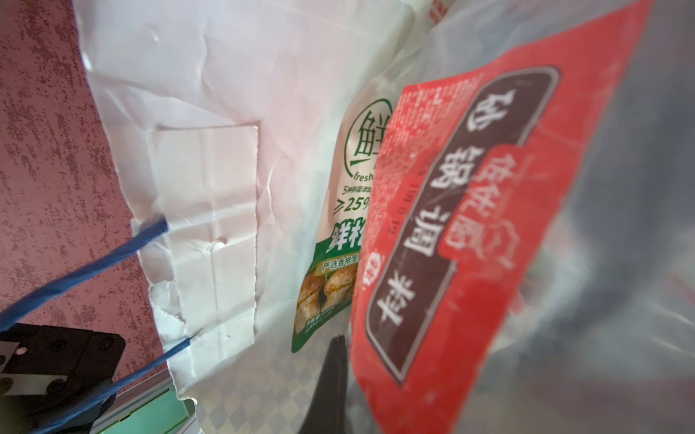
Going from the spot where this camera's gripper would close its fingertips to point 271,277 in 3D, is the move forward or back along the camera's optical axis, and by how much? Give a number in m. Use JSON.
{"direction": "forward", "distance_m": 0.068}

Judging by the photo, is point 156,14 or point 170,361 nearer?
point 156,14

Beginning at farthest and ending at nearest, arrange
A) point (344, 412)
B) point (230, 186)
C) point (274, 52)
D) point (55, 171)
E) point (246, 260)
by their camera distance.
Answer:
point (55, 171), point (246, 260), point (230, 186), point (274, 52), point (344, 412)

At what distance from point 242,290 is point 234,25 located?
13.1cm

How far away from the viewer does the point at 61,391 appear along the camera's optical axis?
149 millimetres

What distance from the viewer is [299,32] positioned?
0.093 m

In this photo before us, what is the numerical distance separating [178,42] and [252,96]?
0.092 feet

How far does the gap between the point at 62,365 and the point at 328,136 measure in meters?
0.226

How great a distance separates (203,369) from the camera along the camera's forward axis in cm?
17.3

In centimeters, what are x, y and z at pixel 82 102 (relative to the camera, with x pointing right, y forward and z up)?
(-42.4, 39.5, 16.7)

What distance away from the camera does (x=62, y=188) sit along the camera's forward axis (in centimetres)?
40.9

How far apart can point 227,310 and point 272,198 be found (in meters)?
0.078

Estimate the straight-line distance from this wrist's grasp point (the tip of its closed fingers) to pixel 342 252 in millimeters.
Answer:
91

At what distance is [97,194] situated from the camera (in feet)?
1.451

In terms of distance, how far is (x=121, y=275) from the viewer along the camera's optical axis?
0.505m

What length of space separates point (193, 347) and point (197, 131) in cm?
13.2

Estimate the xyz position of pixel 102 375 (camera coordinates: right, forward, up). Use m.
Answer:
(-0.164, 0.166, -0.104)

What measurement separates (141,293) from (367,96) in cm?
66.1

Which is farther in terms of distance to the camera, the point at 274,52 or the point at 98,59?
the point at 274,52

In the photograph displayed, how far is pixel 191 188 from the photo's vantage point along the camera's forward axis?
106 mm

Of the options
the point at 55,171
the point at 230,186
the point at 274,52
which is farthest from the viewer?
the point at 55,171

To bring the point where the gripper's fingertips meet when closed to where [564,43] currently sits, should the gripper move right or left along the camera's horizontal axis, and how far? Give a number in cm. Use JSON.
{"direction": "right", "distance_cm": 5.2}

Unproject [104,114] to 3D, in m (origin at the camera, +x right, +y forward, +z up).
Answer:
(-0.078, 0.080, 0.030)

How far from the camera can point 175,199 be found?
4.11 inches

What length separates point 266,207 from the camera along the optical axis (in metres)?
0.136

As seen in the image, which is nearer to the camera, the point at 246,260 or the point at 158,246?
the point at 158,246

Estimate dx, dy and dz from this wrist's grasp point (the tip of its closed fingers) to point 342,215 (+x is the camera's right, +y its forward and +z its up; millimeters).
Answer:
(-1, 70, 49)
